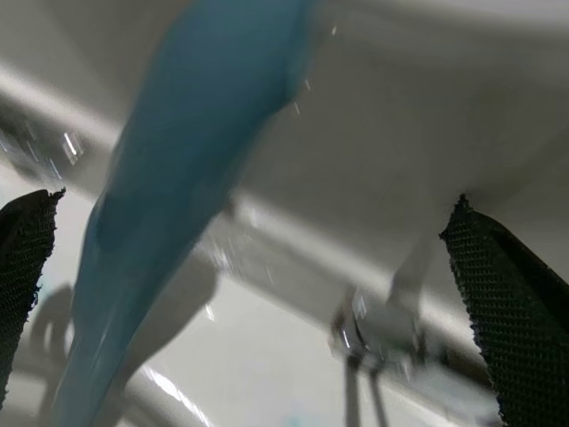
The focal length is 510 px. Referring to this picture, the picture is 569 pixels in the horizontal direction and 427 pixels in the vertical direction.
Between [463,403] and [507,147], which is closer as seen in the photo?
[507,147]

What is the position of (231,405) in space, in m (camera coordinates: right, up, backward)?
(-0.018, -0.063, -0.164)

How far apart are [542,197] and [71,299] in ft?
0.457

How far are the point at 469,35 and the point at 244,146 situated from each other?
0.192ft

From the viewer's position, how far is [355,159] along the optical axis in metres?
0.127

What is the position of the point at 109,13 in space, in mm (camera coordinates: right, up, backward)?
(-42, 48, -121)

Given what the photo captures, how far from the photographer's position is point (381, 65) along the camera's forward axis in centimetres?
10.8

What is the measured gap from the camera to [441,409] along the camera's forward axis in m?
0.184

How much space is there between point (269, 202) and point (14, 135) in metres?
0.098

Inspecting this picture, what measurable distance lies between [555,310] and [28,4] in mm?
139

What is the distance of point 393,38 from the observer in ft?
0.337

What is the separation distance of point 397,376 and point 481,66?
0.115m

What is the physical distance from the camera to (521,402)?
9.7 centimetres

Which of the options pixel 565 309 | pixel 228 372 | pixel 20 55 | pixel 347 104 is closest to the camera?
pixel 565 309

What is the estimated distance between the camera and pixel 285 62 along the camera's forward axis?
11.3 cm

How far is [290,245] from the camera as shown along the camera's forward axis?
155 millimetres

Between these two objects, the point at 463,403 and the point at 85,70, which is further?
the point at 463,403

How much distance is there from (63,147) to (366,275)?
4.29 inches

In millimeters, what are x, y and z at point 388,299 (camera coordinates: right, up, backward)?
(30, -25, -156)

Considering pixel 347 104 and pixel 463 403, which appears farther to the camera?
pixel 463 403

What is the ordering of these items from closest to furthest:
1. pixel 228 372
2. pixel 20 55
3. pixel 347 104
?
pixel 347 104 → pixel 20 55 → pixel 228 372

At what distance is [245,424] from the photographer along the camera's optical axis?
0.533 ft

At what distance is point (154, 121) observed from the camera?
136 mm
